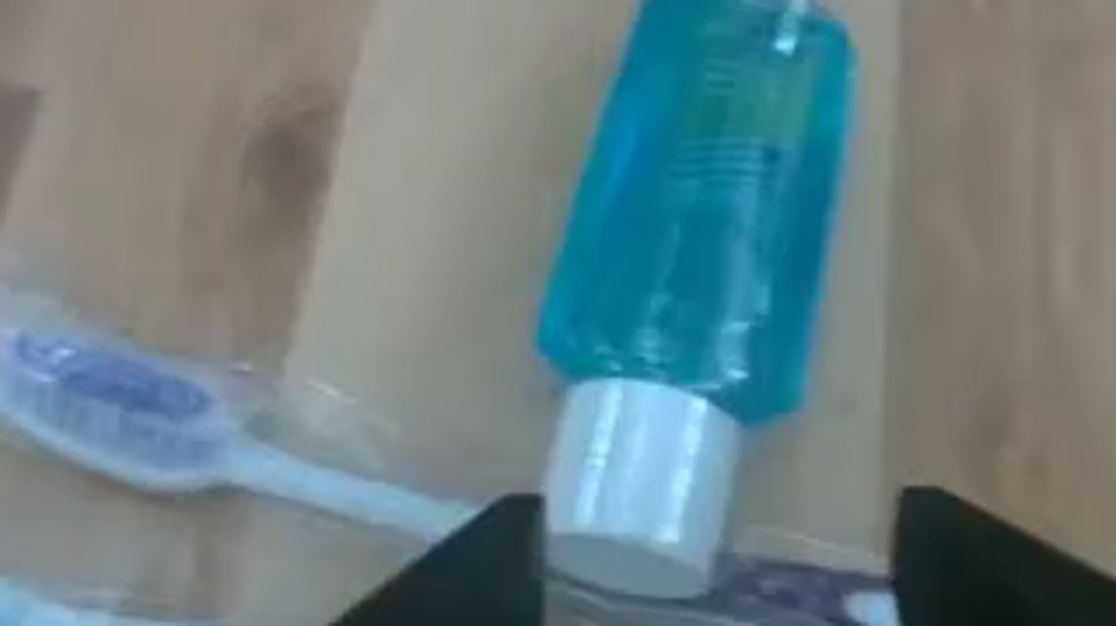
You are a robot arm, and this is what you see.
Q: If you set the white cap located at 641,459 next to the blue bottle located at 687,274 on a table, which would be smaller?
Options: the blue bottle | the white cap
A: the white cap
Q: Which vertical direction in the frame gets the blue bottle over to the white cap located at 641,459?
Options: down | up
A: down
